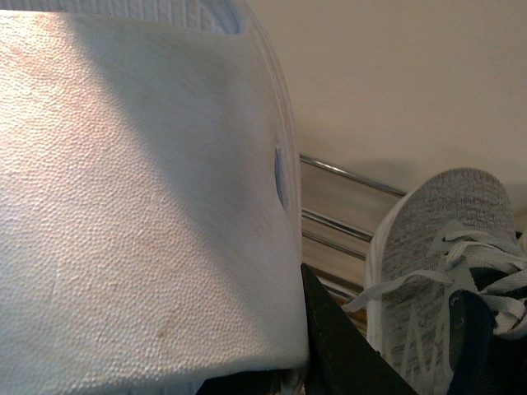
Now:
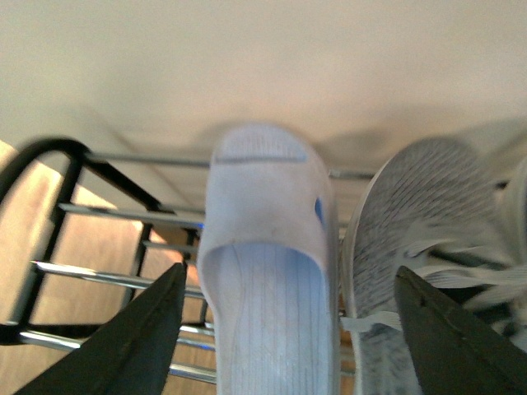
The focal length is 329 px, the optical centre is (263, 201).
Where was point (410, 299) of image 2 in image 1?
on the gripper
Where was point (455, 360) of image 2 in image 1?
on the gripper
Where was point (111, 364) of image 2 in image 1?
on the gripper
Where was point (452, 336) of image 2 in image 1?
on the gripper
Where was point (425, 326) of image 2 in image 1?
on the gripper
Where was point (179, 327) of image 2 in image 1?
on the gripper
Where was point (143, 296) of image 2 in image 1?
on the gripper
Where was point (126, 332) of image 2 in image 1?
on the gripper
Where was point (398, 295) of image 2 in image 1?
on the gripper
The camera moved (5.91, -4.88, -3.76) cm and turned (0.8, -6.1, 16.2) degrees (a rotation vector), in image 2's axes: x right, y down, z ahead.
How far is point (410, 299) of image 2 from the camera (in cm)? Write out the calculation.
In image 1: it moves with the camera, so can't triangulate
Depth by eye ≈ 8.7 cm
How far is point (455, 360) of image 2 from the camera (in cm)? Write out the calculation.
In image 1: it moves with the camera, so can't triangulate
Depth by eye ≈ 7.0 cm
